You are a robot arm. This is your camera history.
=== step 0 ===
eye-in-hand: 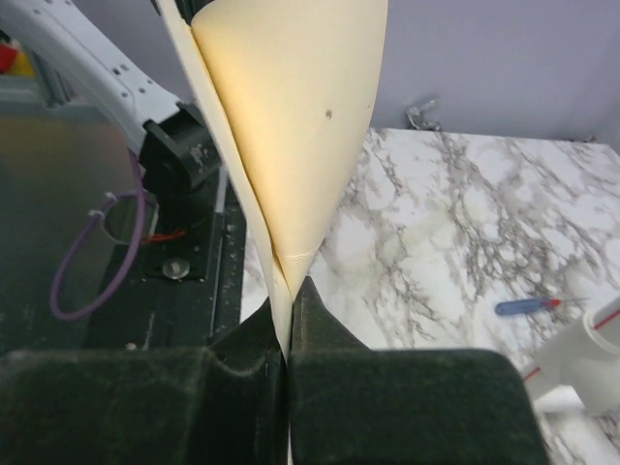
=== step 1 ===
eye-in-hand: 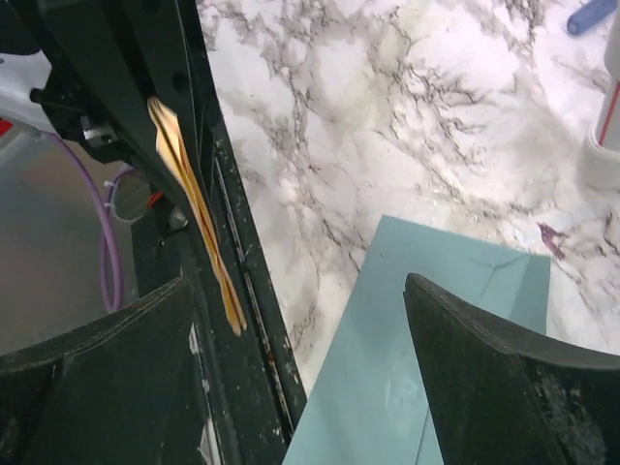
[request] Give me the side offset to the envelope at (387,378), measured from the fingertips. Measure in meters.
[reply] 0.060 right
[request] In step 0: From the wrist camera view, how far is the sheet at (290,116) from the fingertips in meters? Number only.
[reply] 0.076
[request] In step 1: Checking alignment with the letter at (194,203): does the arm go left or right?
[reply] left
